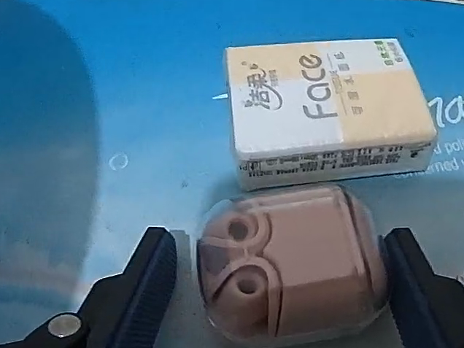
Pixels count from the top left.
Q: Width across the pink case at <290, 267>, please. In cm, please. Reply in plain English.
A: The real-world width of the pink case at <290, 267> is close to 4.4 centimetres.
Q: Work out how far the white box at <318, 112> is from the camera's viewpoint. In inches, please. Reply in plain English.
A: The range from the camera to the white box at <318, 112> is 5.3 inches.
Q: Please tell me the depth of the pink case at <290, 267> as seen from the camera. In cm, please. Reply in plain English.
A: From the lens, the pink case at <290, 267> is about 10.0 centimetres away.
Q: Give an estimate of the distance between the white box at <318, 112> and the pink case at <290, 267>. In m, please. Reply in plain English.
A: The actual distance between the white box at <318, 112> and the pink case at <290, 267> is close to 0.051 metres.
